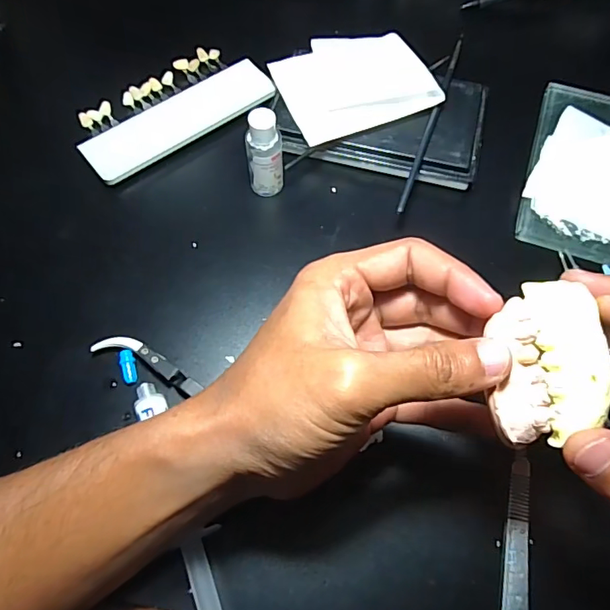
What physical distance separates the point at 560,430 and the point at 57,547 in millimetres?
189

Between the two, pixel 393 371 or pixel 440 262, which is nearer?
pixel 393 371

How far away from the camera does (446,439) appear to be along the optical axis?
273 mm

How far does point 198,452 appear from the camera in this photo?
0.182m

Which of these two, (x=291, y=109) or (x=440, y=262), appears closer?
(x=440, y=262)

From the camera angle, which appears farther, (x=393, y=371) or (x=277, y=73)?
(x=277, y=73)

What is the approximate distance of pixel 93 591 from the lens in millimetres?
195

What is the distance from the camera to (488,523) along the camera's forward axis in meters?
0.253

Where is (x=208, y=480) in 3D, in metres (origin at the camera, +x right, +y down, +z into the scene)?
(-0.037, 0.067, 0.185)

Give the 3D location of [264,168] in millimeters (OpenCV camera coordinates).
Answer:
(-27, -89, 317)

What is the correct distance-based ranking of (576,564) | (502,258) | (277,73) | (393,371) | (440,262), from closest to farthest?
(393,371) < (440,262) < (576,564) < (502,258) < (277,73)

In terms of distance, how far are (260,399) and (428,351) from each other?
63 millimetres

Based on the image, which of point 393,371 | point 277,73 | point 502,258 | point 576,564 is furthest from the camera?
point 277,73

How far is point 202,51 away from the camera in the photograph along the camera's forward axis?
39.3 centimetres

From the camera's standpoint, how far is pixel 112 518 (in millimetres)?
184

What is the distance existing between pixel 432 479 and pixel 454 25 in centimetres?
38.5

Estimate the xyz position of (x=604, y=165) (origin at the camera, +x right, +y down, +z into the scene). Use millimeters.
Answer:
(208, -97, 338)

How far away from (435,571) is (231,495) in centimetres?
12.0

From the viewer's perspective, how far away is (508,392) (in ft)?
0.599

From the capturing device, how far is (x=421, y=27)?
1.431 ft

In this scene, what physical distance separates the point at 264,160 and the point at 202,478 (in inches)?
8.04

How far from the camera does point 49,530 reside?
0.181m

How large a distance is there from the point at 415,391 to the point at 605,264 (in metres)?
0.219
